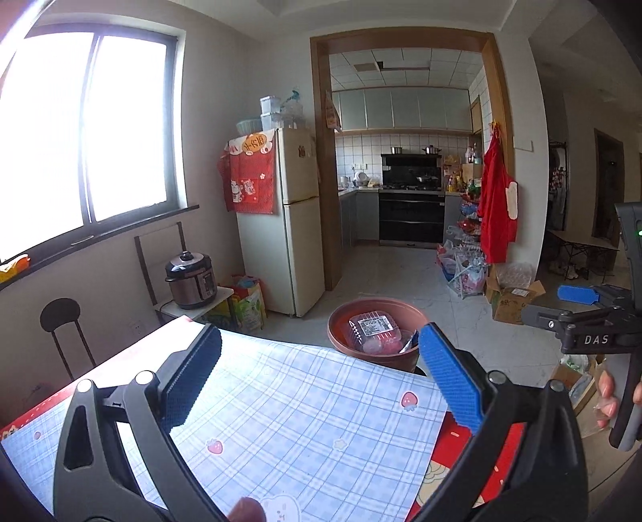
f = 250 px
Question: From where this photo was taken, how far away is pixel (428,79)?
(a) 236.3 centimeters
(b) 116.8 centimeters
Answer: a

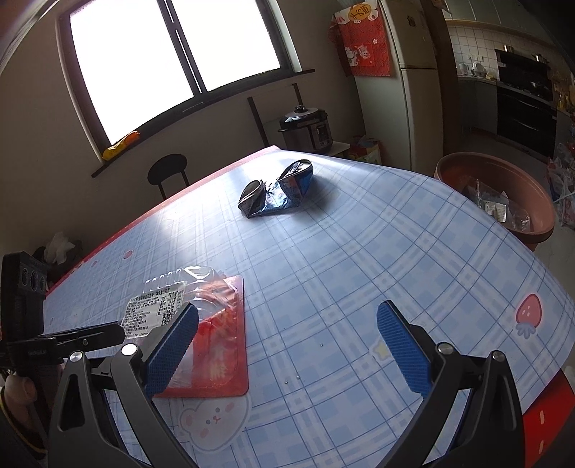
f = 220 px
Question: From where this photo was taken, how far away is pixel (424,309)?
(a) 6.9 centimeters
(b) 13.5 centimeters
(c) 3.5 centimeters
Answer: b

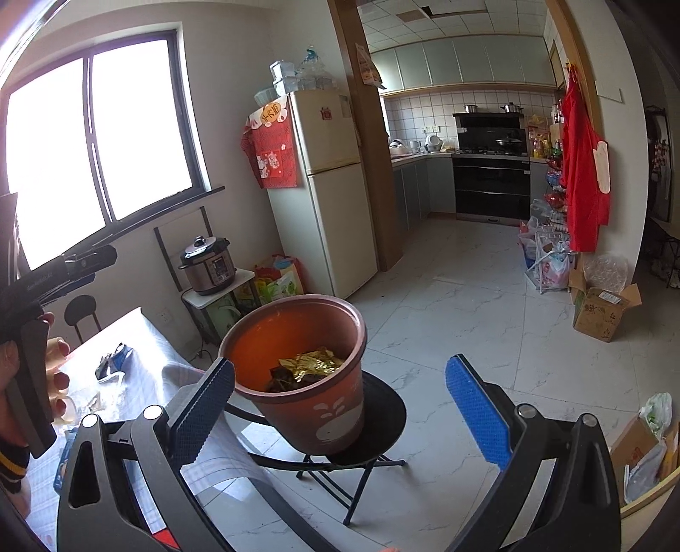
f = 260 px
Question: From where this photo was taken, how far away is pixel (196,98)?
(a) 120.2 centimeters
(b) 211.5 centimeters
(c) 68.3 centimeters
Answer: a

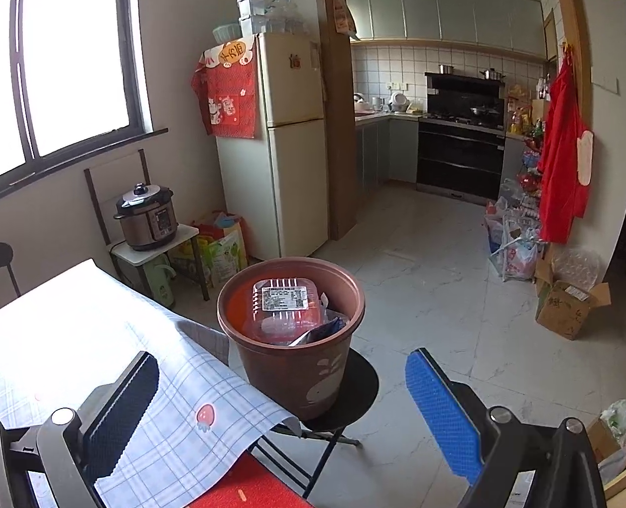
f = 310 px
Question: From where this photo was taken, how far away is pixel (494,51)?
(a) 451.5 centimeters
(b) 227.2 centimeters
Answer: b

